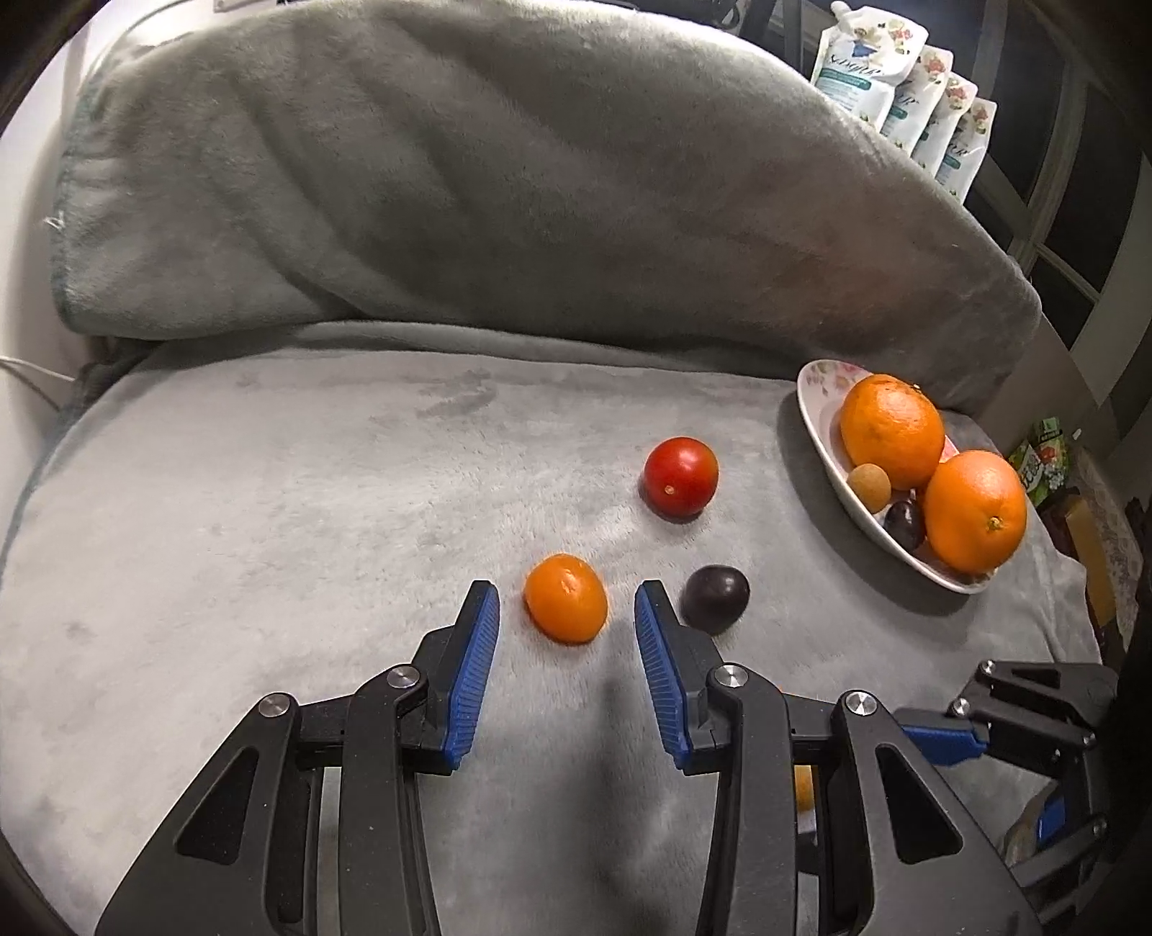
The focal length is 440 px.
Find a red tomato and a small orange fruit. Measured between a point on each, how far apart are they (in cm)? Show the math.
Red tomato: at (679, 477), depth ~ 16.6 cm
Small orange fruit: at (566, 596), depth ~ 13.0 cm
Difference in the image plane ~ 5.6 cm
Depth difference = 16.6 - 13.0 = 3.6 cm
Distance = sqrt(difference in the image plane**2 + depth difference**2) = sqrt(5.6**2 + 3.6**2) = 6.7 cm
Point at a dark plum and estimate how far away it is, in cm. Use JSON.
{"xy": [715, 596], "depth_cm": 14.1}
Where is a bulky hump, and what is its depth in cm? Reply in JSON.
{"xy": [505, 181], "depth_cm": 15.9}
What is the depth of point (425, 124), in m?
0.132
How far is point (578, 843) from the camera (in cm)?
9.4
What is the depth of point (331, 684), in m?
0.110
